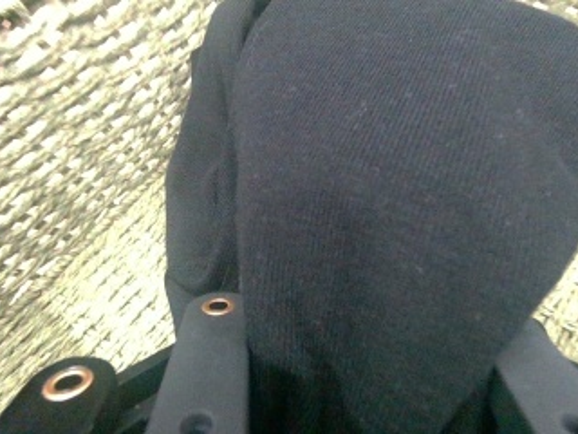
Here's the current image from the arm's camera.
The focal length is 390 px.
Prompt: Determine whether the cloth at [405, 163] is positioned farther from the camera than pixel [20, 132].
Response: No.

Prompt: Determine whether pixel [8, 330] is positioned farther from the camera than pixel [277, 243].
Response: Yes.

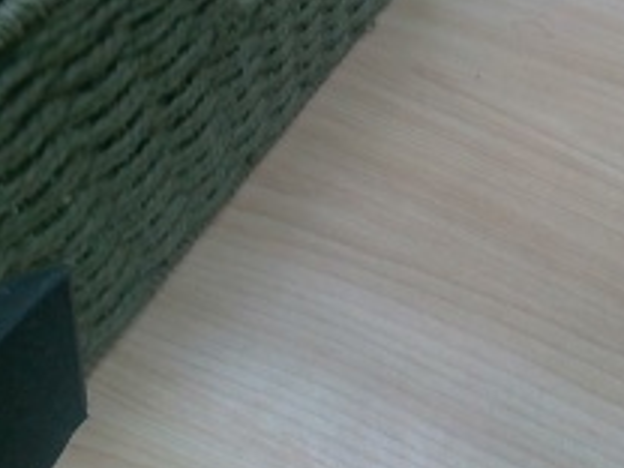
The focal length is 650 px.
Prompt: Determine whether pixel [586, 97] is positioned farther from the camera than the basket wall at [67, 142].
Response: Yes.

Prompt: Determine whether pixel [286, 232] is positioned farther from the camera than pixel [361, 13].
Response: No.

